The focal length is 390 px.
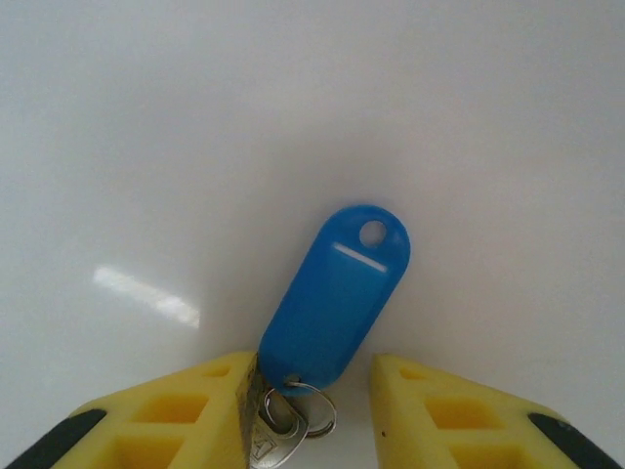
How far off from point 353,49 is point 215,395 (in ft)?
0.248

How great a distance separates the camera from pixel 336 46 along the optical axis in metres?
0.083

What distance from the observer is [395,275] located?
0.083m

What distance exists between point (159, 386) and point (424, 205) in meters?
0.067

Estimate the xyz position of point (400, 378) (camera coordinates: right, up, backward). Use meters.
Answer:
(0.018, -0.029, -0.077)

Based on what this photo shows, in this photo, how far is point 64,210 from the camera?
9.1 cm

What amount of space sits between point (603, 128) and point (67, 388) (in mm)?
142

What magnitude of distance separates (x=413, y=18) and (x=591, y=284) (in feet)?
0.236

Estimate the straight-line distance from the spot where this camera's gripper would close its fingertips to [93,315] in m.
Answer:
0.057

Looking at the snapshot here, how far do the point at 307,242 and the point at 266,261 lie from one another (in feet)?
0.035

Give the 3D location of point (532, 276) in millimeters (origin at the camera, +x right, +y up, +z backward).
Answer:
(51, -9, -87)

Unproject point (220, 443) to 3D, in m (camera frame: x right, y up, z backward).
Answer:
(-0.015, -0.033, -0.061)

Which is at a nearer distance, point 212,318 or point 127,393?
point 127,393

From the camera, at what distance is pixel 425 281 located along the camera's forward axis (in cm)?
8.9

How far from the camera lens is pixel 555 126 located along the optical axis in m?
0.083

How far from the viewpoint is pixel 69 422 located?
0.202ft

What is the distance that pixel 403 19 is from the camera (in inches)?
3.19

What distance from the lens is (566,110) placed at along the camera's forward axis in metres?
0.082

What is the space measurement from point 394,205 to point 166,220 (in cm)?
5.3

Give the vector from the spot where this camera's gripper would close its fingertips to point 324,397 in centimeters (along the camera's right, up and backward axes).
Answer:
(0.2, -0.5, 0.3)

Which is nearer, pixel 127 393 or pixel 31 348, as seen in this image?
pixel 127 393

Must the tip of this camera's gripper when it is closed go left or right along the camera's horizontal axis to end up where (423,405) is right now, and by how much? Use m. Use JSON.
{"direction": "right", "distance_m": 0.019}

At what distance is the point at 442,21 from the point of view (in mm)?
81

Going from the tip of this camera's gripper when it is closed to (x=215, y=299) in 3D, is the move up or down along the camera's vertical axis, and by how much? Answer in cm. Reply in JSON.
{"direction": "up", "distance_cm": 1.8}
